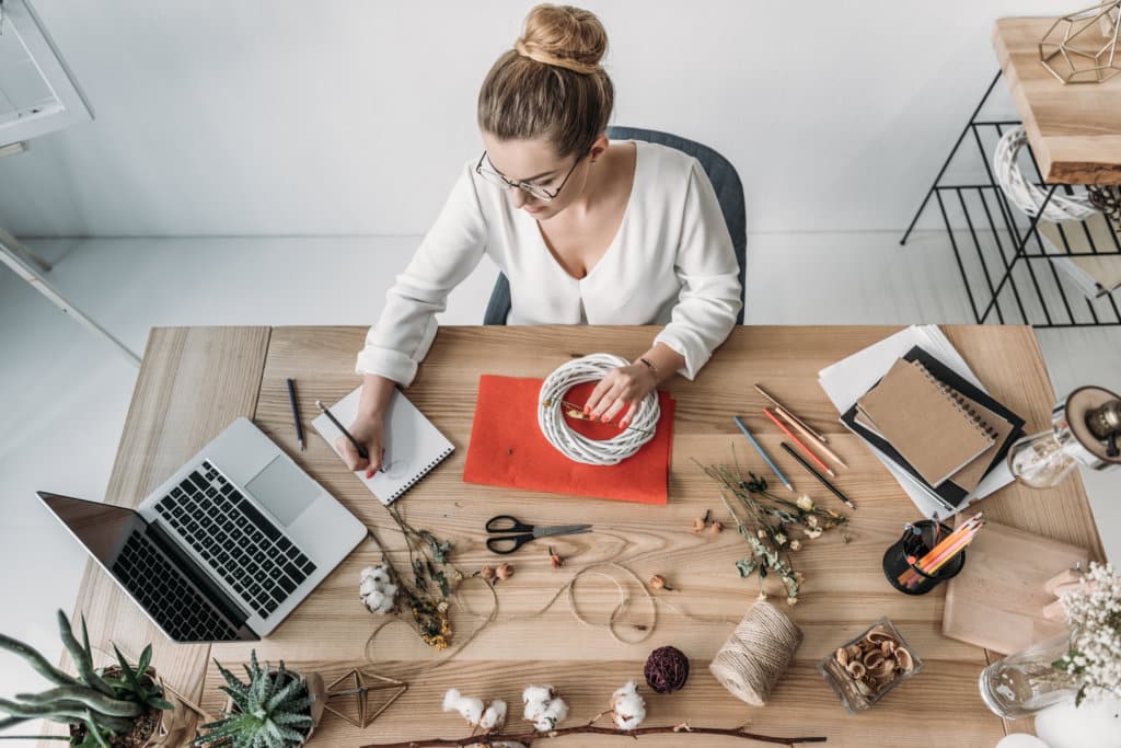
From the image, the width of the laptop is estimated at 0.28m.
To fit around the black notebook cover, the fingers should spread 0.21m.
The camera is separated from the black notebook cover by 1.33m.
